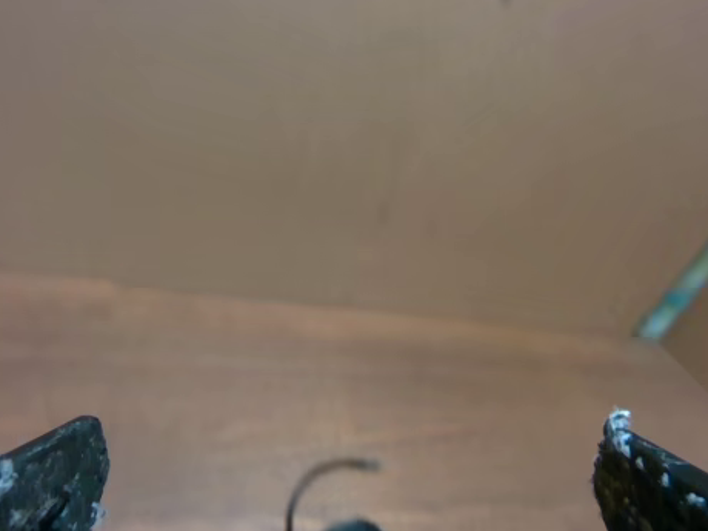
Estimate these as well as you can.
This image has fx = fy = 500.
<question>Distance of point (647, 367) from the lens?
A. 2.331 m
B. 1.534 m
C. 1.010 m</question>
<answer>C.</answer>
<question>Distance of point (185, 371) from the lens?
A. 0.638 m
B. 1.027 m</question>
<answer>A.</answer>
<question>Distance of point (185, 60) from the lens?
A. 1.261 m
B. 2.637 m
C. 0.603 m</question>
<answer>C.</answer>
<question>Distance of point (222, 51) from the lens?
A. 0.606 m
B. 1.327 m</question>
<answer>A.</answer>
